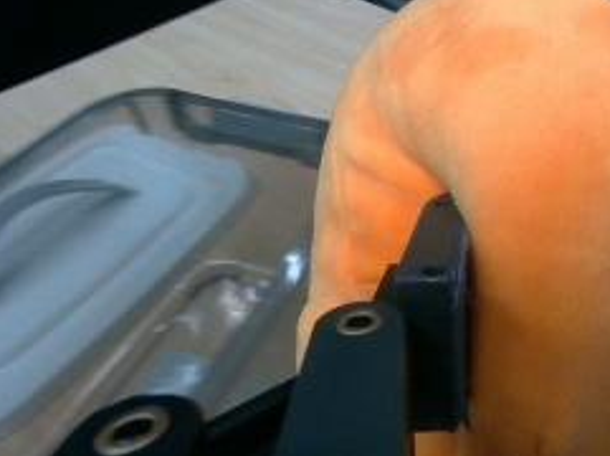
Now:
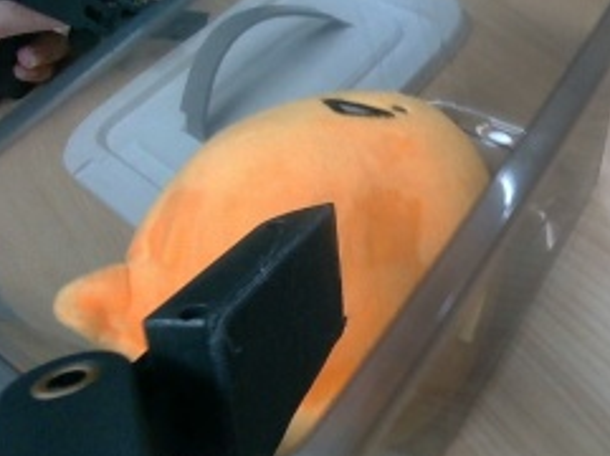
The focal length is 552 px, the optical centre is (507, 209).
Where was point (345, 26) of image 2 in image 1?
[132, 195]
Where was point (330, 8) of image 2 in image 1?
[118, 178]
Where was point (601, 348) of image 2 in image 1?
out of view
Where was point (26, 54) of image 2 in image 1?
out of view
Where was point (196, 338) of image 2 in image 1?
on the gripper
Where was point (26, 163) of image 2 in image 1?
out of view
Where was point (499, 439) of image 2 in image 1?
out of view
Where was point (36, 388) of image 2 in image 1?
on the gripper
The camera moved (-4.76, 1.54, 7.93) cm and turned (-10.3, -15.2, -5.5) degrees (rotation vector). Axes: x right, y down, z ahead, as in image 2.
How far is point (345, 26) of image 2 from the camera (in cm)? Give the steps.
In image 1: (132, 195)
Lens distortion: small
Corrected for the turn = (132, 195) rotated by (10.3, 15.2, 5.5) degrees = (318, 76)
Parallax in y = 76 - 26 = 50 px
Pixels from centre = 76 - 209 = -133 px
Depth = (focal length · move down - pixels from centre · move ahead) / parallax = (552 · 1.54 - (-133) · 7.93) / 50 = (850.08 - (-1054.69)) / 50 = 1904.77 / 50 = 38.1 cm
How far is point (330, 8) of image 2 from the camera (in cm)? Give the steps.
In image 1: (118, 178)
Lens distortion: small
Corrected for the turn = (118, 178) rotated by (10.3, 15.2, 5.5) degrees = (307, 60)
Parallax in y = 60 - 8 = 52 px
Pixels from centre = 60 - 209 = -149 px
Depth = (focal length · move down - pixels from centre · move ahead) / parallax = (552 · 1.54 - (-149) · 7.93) / 52 = (850.08 - (-1181.57)) / 52 = 2031.65 / 52 = 39.1 cm
